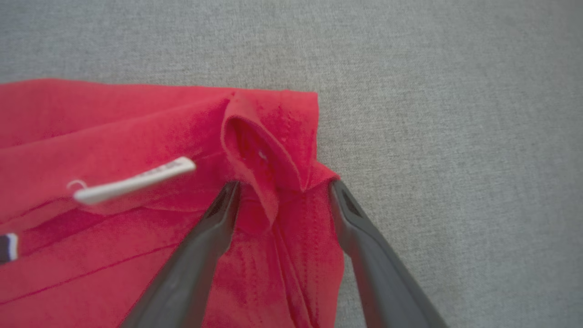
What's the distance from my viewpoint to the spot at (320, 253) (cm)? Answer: Approx. 10.5 cm.
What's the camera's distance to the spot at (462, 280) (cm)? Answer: Approx. 10.8 cm.
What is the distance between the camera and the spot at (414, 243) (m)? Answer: Approx. 0.109 m.
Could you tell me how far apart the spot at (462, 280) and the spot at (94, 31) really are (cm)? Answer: Approx. 23.6 cm.
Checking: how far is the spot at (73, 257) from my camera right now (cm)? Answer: Approx. 9.5 cm.
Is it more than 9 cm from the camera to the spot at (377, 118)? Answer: Yes.
